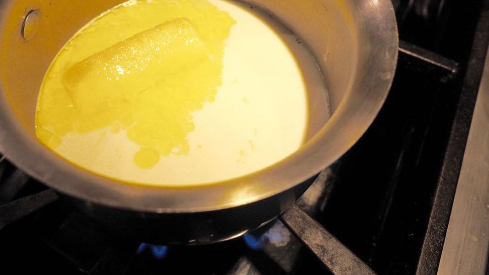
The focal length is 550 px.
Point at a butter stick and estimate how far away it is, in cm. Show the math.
Position in the image: (133, 65)
Endpoints: (70, 94), (199, 35)
Size in pixels = √((199 - 70)² + (94 - 35)²) = 142 px
Real size ≈ 8.0 cm
Depth = focal length · real size / size in pixels = 550 · 8.0 / 142 = 31.0 cm
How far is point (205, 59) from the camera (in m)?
0.33
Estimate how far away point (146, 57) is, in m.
0.32
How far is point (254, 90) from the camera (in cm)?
32.3
